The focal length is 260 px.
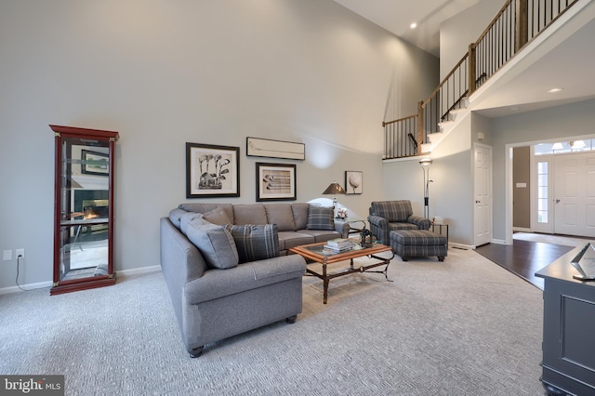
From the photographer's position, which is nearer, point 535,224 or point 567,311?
point 567,311

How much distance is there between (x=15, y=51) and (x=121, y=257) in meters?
2.67

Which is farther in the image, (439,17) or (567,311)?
(439,17)

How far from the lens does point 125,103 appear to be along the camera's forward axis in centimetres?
350

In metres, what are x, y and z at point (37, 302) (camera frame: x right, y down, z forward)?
(-2.70, 1.09, 2.67)

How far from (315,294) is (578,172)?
7.39 meters

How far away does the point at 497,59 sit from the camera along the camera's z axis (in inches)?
182

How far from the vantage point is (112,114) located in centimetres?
342

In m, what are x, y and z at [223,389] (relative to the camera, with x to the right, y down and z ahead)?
(-0.43, 1.12, 1.50)

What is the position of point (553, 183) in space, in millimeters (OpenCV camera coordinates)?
(6436, -362, 6461)

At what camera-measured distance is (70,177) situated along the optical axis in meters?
3.04

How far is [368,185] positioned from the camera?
629cm

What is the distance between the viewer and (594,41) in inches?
103

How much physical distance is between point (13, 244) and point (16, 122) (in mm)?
1409

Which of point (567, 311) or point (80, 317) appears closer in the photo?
point (567, 311)

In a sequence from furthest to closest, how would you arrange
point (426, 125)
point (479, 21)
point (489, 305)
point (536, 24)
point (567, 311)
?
point (426, 125) → point (479, 21) → point (536, 24) → point (489, 305) → point (567, 311)

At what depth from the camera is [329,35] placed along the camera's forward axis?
5586mm

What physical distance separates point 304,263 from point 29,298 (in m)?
3.05

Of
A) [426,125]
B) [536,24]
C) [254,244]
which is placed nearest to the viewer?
[254,244]

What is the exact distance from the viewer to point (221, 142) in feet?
14.0

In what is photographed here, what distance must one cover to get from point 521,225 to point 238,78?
8.07 m

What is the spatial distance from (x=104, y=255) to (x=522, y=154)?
9324mm

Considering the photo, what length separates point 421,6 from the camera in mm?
5949
